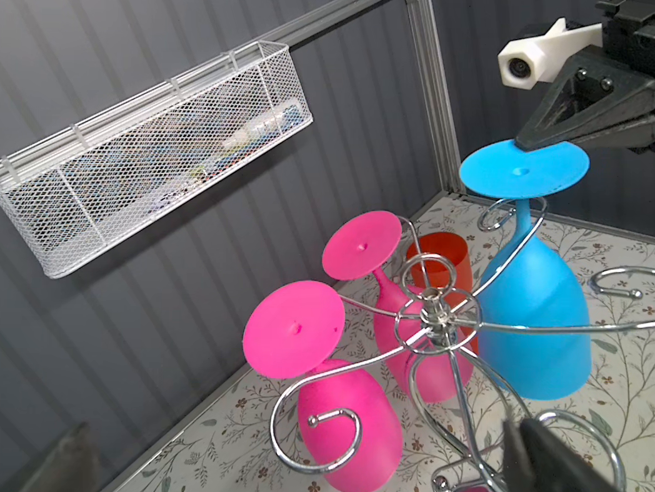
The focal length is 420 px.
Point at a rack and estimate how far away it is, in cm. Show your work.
Location: (132, 173)
Edges: (15, 226), (302, 90)
Apparent span = sqrt((302 - 15)^2 + (226 - 90)^2) = 318 px
Real span ≈ 38.4 cm
Distance = focal length * real span / apparent span = 420 * 38.4 / 318 = 50.7 cm
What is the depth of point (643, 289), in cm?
60.5
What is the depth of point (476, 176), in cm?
28.4
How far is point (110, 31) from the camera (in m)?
0.558
